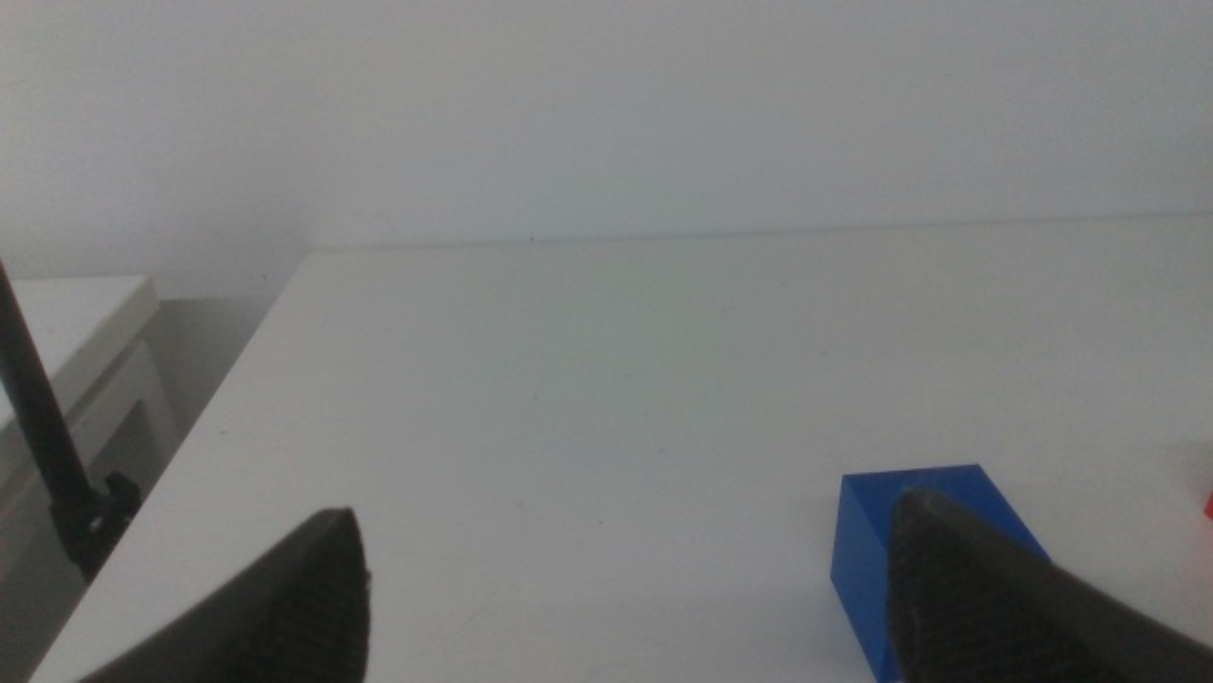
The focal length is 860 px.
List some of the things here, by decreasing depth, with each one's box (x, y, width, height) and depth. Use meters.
1. black pole: [0, 262, 140, 320]; 0.442 m
2. blue box: [830, 465, 218, 218]; 0.296 m

